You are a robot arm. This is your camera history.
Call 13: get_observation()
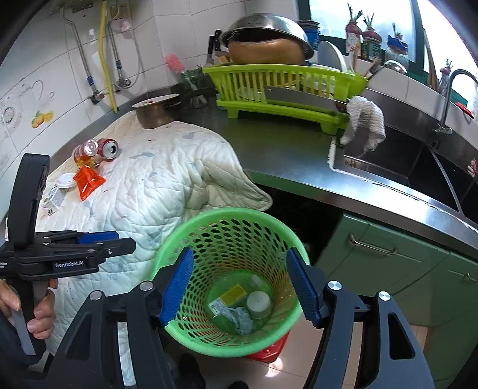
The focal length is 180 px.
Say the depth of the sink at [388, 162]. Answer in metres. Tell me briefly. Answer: Its depth is about 0.389 meters.
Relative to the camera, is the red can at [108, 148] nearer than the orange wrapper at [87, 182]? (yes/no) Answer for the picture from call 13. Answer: no
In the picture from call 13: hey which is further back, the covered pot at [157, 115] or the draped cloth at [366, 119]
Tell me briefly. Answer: The covered pot sits farther back.
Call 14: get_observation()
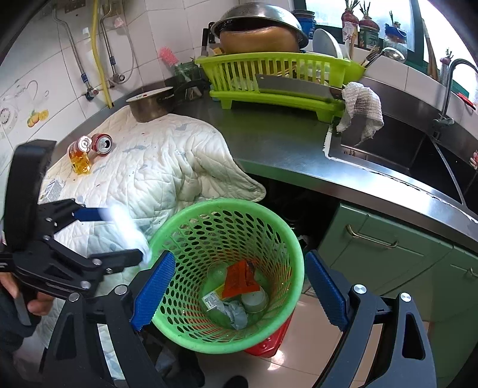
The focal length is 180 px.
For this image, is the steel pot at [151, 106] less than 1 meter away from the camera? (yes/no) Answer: yes
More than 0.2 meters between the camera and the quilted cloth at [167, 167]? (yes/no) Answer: yes
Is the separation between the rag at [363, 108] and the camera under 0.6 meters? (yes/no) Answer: yes
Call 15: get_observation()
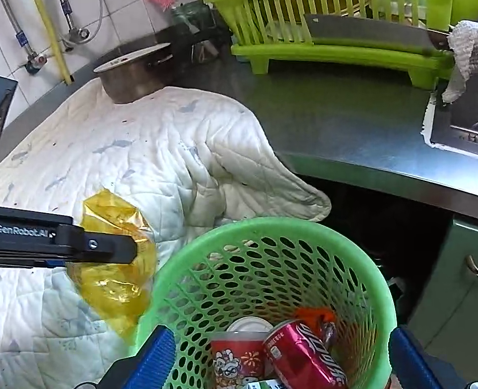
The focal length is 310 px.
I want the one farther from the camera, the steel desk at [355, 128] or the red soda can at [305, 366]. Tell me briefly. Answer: It's the steel desk.
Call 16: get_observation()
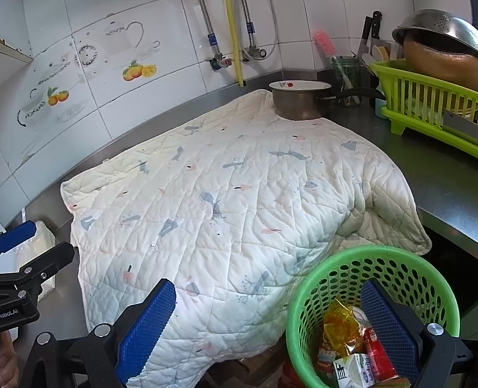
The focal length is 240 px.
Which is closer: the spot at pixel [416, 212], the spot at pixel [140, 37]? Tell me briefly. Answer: The spot at pixel [416, 212], I think.
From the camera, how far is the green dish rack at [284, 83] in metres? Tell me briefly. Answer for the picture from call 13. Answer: 0.380 meters or so.
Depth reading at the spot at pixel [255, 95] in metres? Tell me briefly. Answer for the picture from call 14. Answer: 0.423 meters, roughly.
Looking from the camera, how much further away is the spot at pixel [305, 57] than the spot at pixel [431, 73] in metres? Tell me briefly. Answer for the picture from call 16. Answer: Something like 0.373 meters.
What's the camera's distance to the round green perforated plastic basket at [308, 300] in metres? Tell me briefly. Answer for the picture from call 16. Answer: Its depth is about 0.333 meters.
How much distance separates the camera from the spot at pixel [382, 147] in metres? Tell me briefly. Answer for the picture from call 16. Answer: The camera is 0.463 meters from the spot at pixel [382, 147].
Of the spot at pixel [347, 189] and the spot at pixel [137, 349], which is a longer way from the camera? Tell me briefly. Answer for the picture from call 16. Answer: My answer is the spot at pixel [347, 189].
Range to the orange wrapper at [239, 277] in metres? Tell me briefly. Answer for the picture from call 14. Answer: Its depth is about 0.378 meters.
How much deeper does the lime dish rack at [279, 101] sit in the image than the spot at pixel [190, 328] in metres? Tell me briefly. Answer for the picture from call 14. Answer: Something like 0.148 meters.
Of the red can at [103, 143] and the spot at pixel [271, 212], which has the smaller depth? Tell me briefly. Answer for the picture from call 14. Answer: The spot at pixel [271, 212] is closer.
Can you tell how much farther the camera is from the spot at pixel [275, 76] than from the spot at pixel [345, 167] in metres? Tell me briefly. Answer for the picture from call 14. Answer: The spot at pixel [275, 76] sits 0.049 meters further back.
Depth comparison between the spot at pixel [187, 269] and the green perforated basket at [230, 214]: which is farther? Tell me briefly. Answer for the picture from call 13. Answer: The green perforated basket at [230, 214] is the more distant one.
